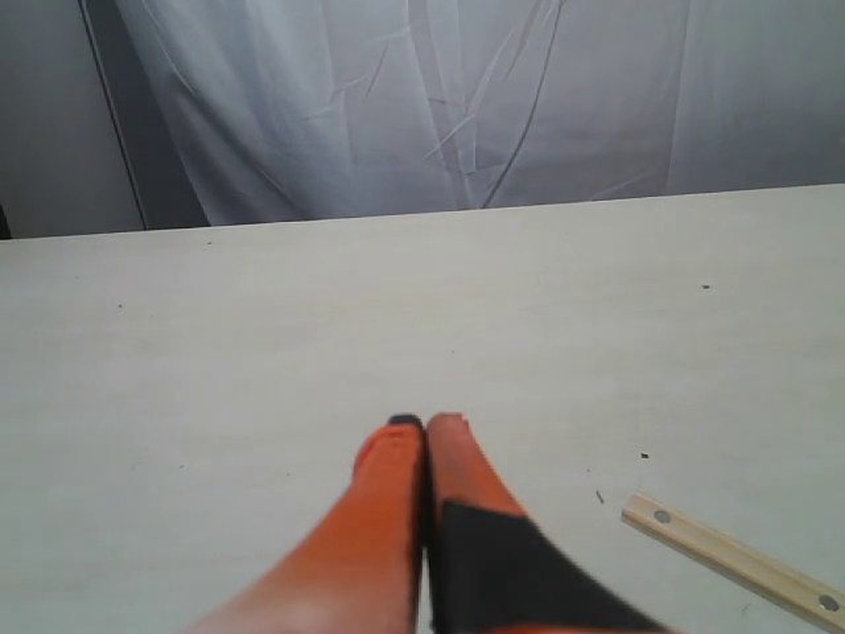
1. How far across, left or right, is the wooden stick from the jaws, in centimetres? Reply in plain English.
It comes to 16.0 cm to the right.
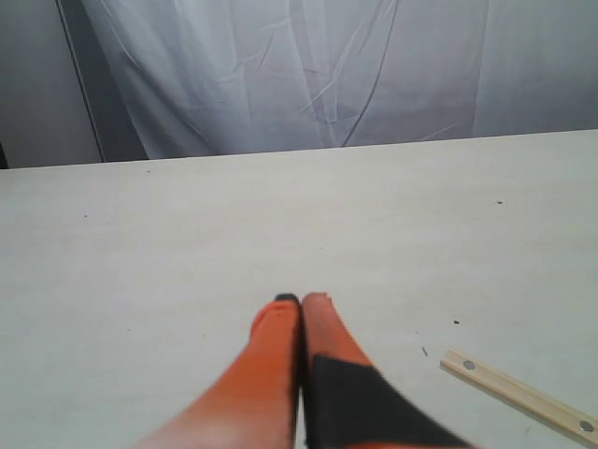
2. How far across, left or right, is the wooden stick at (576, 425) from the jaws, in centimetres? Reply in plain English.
It comes to 17.6 cm to the right.
